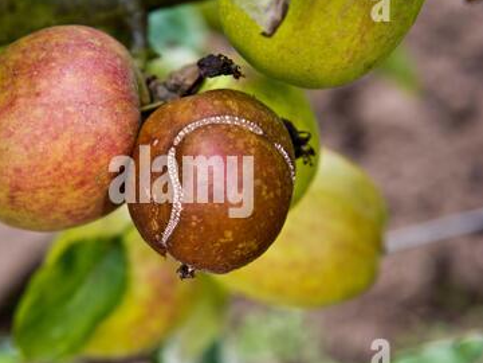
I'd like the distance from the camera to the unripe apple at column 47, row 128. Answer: 46.1 cm
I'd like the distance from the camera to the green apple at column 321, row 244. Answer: 62.6 cm
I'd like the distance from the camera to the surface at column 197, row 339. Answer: 73.0 cm
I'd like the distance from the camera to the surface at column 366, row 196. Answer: 64.9 cm
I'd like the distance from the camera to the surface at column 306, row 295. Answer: 61.7 cm
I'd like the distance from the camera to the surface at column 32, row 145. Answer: 46.2 cm
